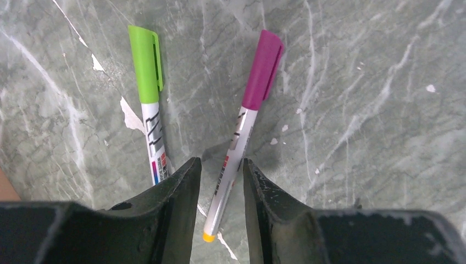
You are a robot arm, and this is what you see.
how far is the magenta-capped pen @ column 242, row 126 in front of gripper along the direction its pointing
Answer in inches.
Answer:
0.4 inches.
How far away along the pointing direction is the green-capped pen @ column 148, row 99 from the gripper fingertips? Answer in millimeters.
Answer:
20 millimeters.
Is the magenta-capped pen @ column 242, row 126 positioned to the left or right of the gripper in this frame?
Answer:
Right.
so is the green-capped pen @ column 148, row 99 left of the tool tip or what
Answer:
Yes.
